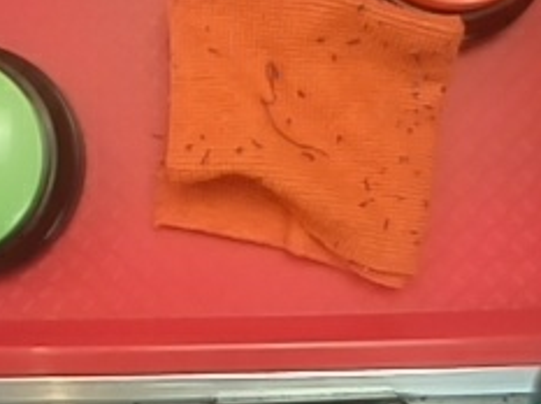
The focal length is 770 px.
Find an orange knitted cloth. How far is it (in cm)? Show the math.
Pixel: (307, 84)
Endpoints: (171, 99), (434, 148)
Span in pixels = √((434 - 171)² + (148 - 99)²) = 268 px
True span ≈ 9.6 cm
Distance from the camera = focal length × true span / span in pixels = 770 × 9.6 / 268 = 27.6 cm
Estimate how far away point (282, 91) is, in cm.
27.1
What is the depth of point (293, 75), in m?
0.270
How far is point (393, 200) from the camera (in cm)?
27.3
